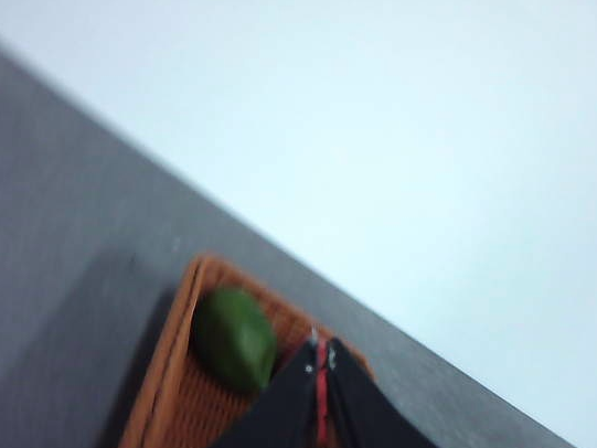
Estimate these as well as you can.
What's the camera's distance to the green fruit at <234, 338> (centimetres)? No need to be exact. 37
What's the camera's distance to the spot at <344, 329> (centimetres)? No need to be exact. 68
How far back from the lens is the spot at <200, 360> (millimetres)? 384
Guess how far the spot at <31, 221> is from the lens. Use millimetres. 409
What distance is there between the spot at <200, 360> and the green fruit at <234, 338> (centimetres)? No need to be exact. 4
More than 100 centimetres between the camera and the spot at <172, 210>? No.
